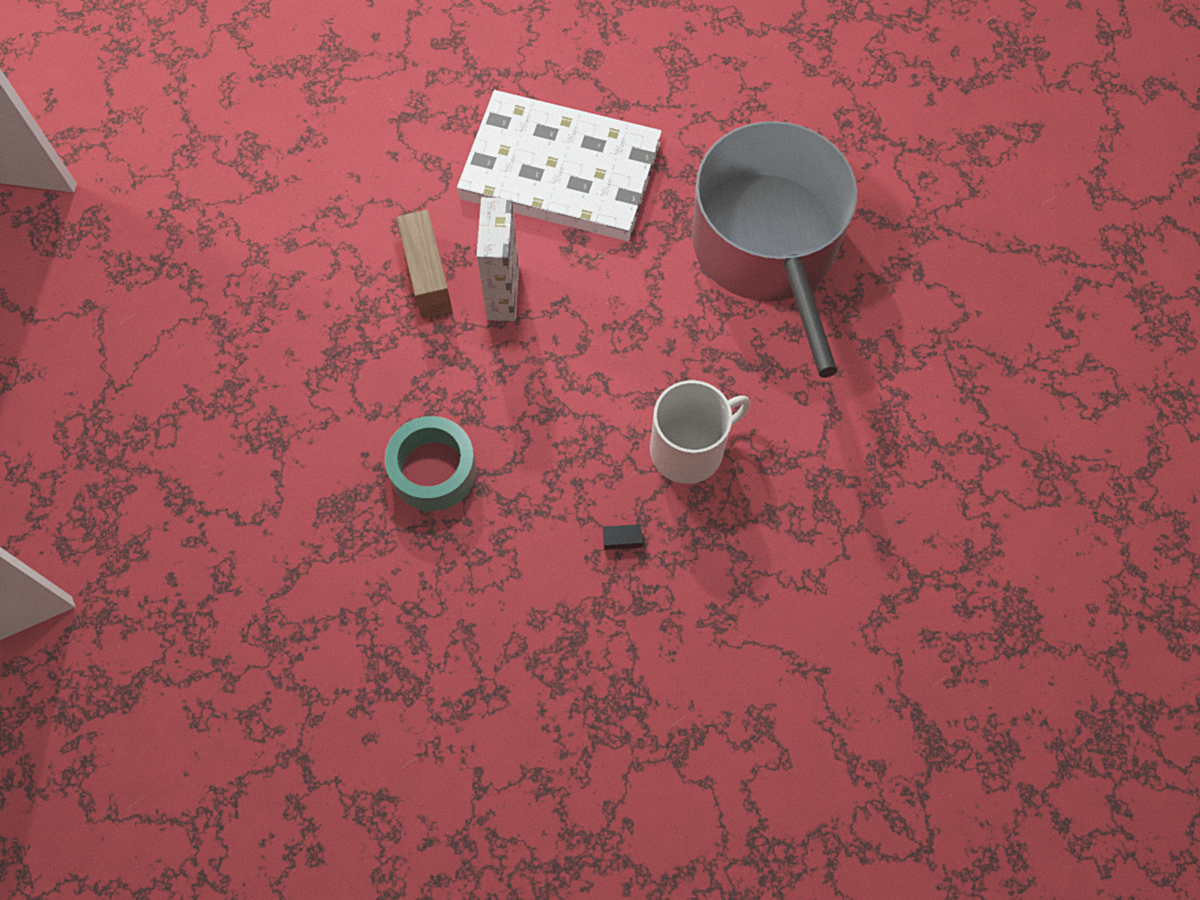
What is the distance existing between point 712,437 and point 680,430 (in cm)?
4.1

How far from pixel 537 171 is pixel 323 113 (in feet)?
1.05

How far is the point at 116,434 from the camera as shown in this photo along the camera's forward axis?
1583 millimetres

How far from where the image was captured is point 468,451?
1.53 metres

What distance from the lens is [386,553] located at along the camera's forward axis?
1529 millimetres

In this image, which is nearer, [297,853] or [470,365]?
[297,853]

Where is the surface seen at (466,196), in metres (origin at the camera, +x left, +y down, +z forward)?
(0.178, -0.338, 1.701)

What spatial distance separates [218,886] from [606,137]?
1.04 metres

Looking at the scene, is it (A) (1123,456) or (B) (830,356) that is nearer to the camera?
(B) (830,356)

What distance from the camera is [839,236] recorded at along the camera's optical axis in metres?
1.57

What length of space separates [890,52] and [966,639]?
84.4cm

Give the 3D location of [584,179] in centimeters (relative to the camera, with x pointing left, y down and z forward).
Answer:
(2.1, -35.9, 169.2)

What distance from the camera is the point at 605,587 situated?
1.51 metres

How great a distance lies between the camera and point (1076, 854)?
140.7 centimetres

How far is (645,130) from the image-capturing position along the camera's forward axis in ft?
5.65

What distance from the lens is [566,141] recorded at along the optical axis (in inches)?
67.46

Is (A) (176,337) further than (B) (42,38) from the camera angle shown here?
No

